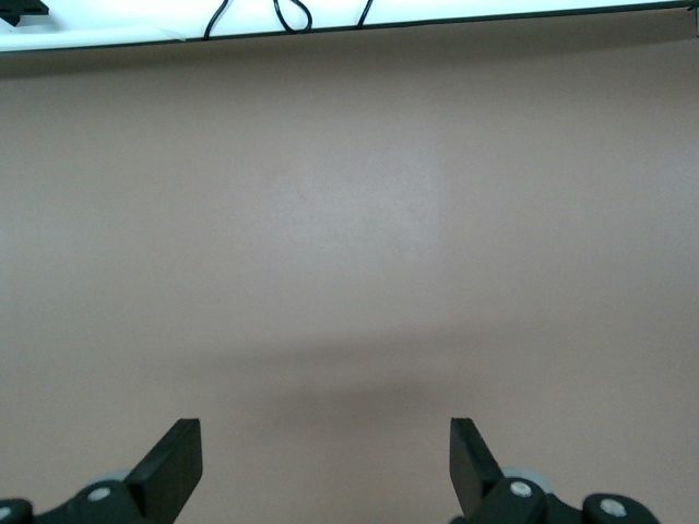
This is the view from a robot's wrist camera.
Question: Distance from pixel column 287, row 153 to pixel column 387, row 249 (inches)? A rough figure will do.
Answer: The straight-line distance between pixel column 387, row 249 and pixel column 287, row 153 is 8 inches.

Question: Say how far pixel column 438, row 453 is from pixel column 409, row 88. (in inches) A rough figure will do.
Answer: Pixel column 438, row 453 and pixel column 409, row 88 are 20 inches apart.

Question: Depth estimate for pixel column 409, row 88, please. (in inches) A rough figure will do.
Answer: The camera sees pixel column 409, row 88 at a depth of 23 inches.

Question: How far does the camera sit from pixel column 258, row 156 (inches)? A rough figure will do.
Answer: From where the picture was taken, pixel column 258, row 156 is about 23 inches away.

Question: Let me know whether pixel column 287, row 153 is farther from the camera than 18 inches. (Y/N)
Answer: Y

